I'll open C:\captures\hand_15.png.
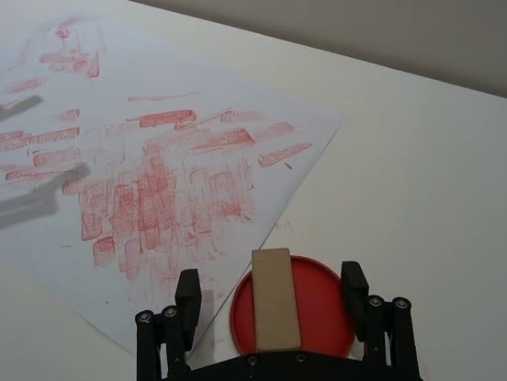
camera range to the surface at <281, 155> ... 258 millimetres
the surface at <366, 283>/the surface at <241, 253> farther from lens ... the surface at <241, 253>
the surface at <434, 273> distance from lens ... 214 millimetres
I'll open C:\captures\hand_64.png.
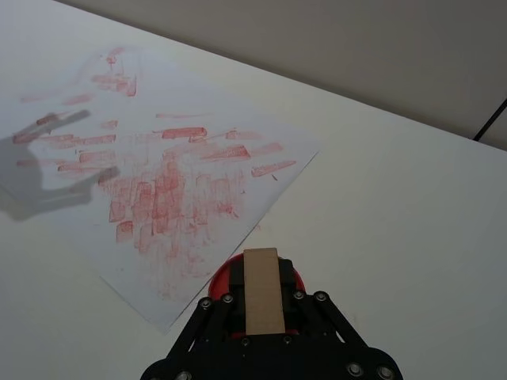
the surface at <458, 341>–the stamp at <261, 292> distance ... 154 millimetres
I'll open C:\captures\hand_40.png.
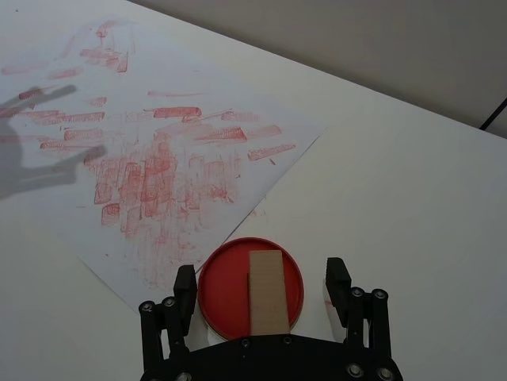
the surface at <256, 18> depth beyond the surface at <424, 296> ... 118 millimetres
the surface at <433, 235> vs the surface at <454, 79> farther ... the surface at <454, 79>
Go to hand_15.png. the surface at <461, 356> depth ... 187 millimetres
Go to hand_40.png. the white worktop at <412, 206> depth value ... 244 millimetres
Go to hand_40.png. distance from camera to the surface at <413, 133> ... 278 millimetres
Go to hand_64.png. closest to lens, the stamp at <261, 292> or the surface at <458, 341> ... the stamp at <261, 292>
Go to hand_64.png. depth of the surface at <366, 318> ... 209 millimetres
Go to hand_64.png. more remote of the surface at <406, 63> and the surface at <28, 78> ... the surface at <28, 78>
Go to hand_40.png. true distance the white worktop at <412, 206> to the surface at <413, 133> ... 74 millimetres
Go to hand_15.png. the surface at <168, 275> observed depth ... 209 millimetres
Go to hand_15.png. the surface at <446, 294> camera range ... 206 millimetres
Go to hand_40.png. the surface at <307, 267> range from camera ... 213 millimetres
